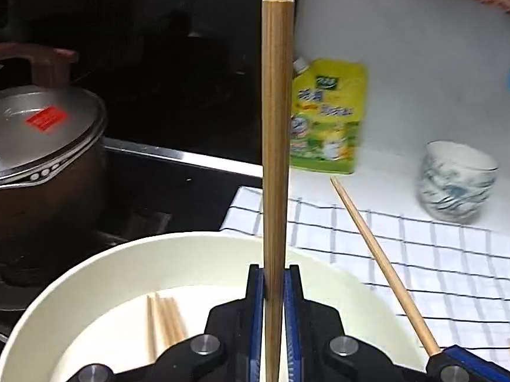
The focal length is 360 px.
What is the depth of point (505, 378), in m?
0.123
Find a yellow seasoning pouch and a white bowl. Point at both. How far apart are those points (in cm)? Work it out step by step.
Yellow seasoning pouch: at (327, 89), depth: about 53.5 cm
White bowl: at (89, 317), depth: about 25.1 cm
Gap in the image plane: about 34.5 cm
Depth gap = 53.5 - 25.1 = 28.4 cm
Distance = sqrt(gap in the image plane^2 + depth gap^2) = sqrt(34.5^2 + 28.4^2) = 44.7 cm
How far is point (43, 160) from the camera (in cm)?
21.9
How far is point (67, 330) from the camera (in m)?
0.229
